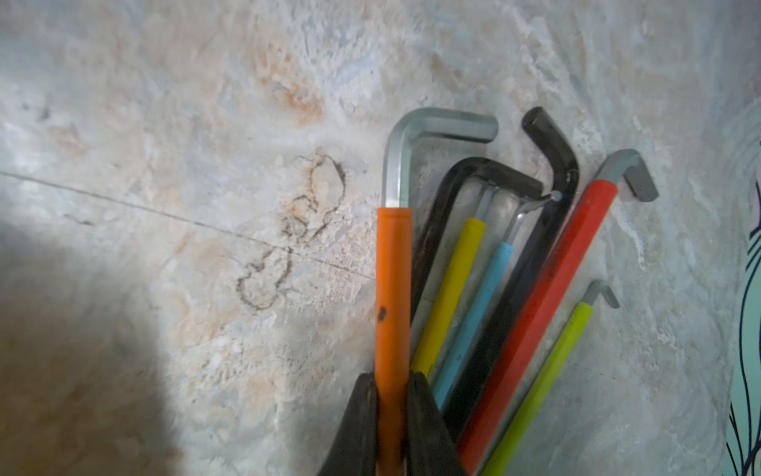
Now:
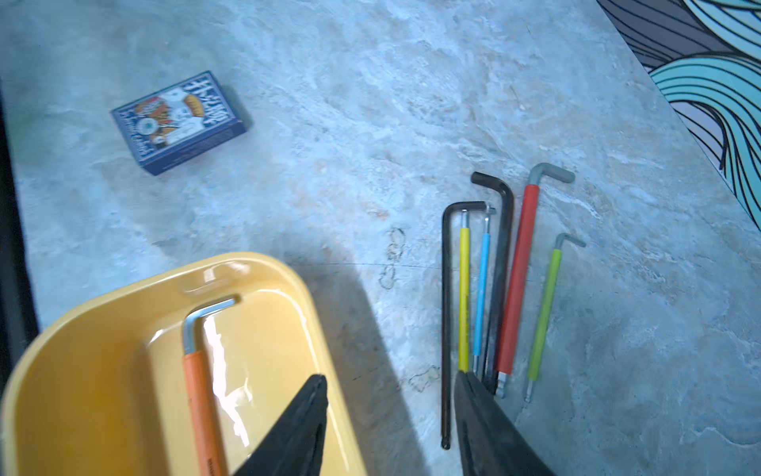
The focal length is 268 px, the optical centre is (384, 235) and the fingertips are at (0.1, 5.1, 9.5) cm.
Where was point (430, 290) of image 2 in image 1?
[362, 330]
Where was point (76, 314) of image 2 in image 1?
out of view
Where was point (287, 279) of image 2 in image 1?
out of view
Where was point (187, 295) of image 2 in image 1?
out of view
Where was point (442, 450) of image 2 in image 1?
out of view
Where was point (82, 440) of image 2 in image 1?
out of view
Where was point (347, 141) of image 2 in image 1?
out of view
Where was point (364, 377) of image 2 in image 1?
out of view
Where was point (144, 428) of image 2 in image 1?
out of view
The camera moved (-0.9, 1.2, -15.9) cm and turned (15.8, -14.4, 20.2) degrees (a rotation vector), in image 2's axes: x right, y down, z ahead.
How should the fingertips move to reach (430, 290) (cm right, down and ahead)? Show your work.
In image 1: (362, 330)
Lens distortion: small
Corrected for the turn = (362, 330) rotated by (-15.8, 14.4, -20.2) degrees = (487, 417)
Shift in y = 417 - 290 = 127 px
Pixels from centre = 417 - 235 = 182 px
Depth = (focal length * move down - pixels from centre * move ahead) / shift = (268 * 1.2 - 182 * (-15.9)) / 127 = (321.6 - (-2893.8)) / 127 = 3215.4 / 127 = 25.3 cm
Right of the camera: about 4.3 cm
Down from the camera: about 4.8 cm
Offset = (right, down, depth) - fingertips = (4.3, 4.8, 25.3) - (0.1, 5.1, 9.5) = (4.2, -0.3, 15.8) cm
Is that point where the fingertips would close? no
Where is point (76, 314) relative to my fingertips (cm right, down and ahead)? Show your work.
In image 1: out of view, so can't triangulate
Depth: about 16.4 cm
Right of the camera: about -19.0 cm
Down from the camera: about 4.5 cm
Offset = (right, down, depth) - fingertips = (-19.0, 4.5, 16.4) - (0.1, 5.1, 9.5) = (-19.1, -0.6, 6.9) cm
Is that point where the fingertips would close? no
